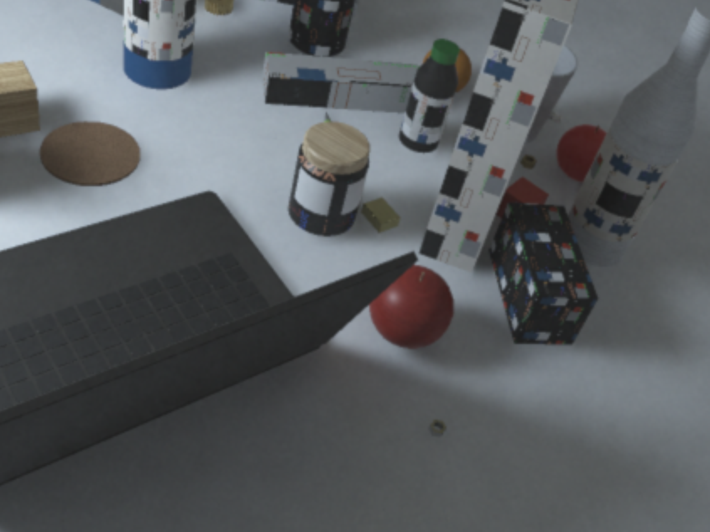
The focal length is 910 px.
Looking at this photo, what's the depth of the spot at 443,156?
=> The depth is 106.4 cm.
Looking at this photo, what's the depth of the box @ 336,83?
=> The depth is 105.8 cm.
Looking at this photo, what's the depth of the can @ 323,4?
=> The depth is 109.2 cm.
Looking at this photo, what's the depth of the spot at 104,255?
=> The depth is 85.4 cm.
Looking at this photo, what's the depth of the spot at 49,309?
=> The depth is 80.3 cm.
